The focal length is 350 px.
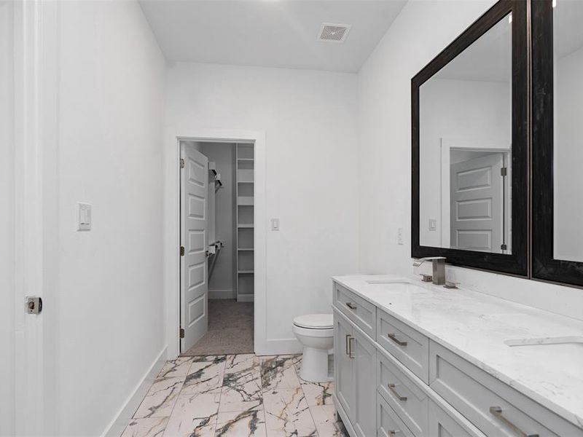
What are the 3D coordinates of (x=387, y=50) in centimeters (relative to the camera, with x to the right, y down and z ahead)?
(75, -131, 271)

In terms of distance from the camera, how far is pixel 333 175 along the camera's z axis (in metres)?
3.36

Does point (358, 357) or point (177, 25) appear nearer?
point (358, 357)

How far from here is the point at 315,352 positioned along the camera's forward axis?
273cm

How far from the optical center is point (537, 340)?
0.97m

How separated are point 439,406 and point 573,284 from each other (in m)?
0.63

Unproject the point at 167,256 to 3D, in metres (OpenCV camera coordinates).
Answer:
(-1.11, 0.34, 3.12)

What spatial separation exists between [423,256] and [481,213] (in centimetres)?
54

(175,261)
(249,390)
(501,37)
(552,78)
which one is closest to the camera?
(552,78)

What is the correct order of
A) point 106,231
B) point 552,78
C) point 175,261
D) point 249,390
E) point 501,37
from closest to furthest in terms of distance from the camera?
point 552,78, point 501,37, point 106,231, point 249,390, point 175,261

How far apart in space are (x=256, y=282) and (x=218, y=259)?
7.98 feet

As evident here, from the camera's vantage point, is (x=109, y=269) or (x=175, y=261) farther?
(x=175, y=261)

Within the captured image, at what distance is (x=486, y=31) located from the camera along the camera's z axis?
162 centimetres

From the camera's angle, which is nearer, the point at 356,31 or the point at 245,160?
the point at 356,31

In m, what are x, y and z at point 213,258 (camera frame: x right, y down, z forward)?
(-1.21, 0.62, 5.41)

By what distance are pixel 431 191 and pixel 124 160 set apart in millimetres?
1876

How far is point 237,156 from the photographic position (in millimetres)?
5321

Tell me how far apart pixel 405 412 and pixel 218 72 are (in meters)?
3.07

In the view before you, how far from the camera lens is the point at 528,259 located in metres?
1.35

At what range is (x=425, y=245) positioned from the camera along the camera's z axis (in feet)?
6.99

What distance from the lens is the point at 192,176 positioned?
11.2 ft

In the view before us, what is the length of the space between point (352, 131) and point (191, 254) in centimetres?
198

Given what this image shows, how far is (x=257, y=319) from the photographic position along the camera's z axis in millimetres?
3234
